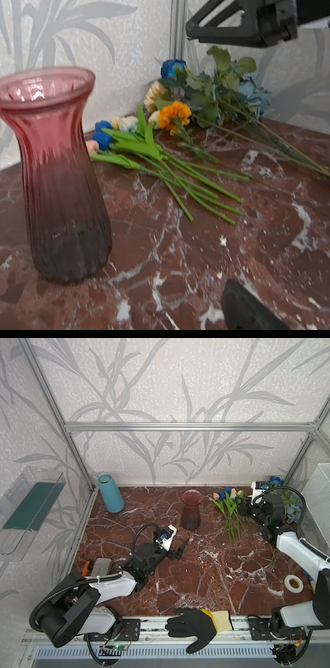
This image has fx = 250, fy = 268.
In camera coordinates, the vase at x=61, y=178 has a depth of 0.22 meters.
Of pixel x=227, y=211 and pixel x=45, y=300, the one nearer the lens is pixel x=45, y=300.
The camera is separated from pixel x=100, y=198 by 0.28 meters.
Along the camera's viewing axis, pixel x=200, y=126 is 0.64 meters out.
